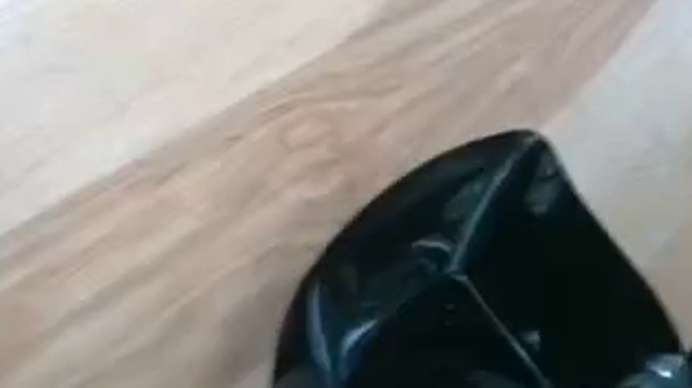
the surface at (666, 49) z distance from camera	0.228 meters.
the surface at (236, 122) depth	0.154 meters.
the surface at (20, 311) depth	0.121 meters.
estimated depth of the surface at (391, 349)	0.120 meters.
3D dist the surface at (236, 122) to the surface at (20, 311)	0.059 meters.
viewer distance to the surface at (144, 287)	0.132 meters.
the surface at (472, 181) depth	0.139 meters.
